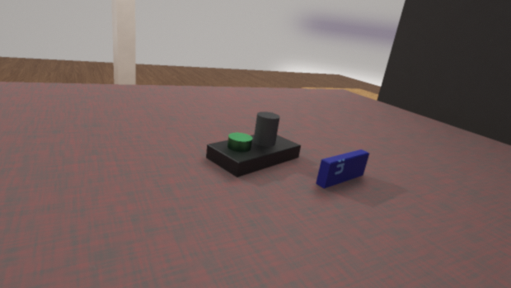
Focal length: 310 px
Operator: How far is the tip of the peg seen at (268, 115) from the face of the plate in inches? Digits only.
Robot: 1.0
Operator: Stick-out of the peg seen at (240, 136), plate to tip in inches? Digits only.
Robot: 0.4
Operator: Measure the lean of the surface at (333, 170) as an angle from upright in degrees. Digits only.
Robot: 1
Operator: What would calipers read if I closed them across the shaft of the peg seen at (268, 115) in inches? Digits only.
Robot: 0.8
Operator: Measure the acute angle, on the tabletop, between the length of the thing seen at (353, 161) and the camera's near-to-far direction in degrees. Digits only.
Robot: 48
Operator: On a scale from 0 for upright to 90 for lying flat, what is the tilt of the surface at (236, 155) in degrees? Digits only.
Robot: 87
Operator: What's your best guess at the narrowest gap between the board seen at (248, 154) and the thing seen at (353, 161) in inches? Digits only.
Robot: 1.6
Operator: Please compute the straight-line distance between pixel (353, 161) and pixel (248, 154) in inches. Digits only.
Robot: 3.3
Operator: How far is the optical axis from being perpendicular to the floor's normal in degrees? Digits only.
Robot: 21
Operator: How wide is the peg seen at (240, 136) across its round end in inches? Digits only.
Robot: 0.8
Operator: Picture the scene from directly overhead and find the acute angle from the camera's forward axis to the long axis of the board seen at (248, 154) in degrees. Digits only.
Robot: 42
